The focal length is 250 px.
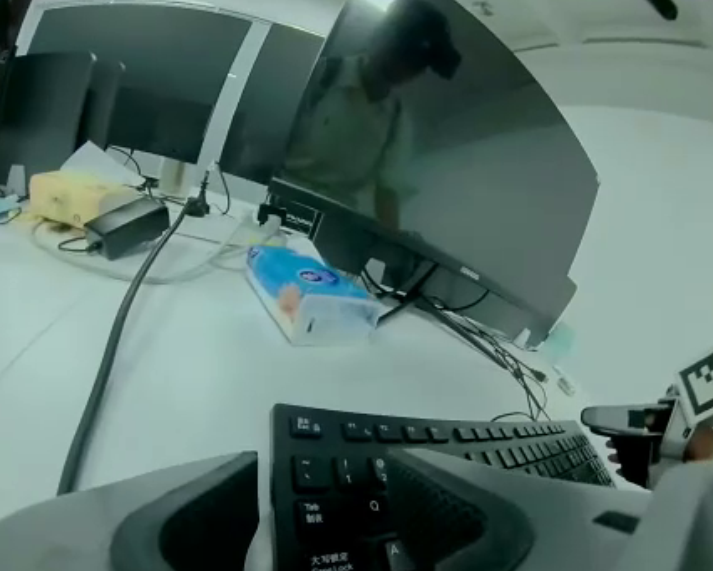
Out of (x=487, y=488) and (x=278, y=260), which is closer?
(x=487, y=488)

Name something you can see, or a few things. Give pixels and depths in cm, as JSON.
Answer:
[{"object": "keyboard", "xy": [481, 446], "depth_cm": 14.4}]

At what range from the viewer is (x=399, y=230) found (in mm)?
307

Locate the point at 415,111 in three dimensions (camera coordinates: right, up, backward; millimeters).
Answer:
(72, 200, -269)

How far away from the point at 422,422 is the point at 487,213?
320 mm

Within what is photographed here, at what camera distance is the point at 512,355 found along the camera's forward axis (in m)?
0.517

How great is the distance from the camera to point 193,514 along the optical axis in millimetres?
46

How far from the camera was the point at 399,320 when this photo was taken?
373 mm

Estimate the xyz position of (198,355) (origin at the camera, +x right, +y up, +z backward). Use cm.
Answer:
(-10.3, -4.4, -14.0)

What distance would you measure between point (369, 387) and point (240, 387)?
10.5cm

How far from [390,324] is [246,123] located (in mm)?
478

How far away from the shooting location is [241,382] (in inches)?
5.44

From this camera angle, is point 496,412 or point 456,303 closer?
point 496,412

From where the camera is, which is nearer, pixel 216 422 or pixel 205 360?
pixel 216 422

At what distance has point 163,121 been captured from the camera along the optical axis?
1.308ft

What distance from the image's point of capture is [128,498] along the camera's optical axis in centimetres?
3.8

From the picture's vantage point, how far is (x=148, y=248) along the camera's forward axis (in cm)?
23.3

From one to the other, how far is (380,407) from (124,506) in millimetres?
171
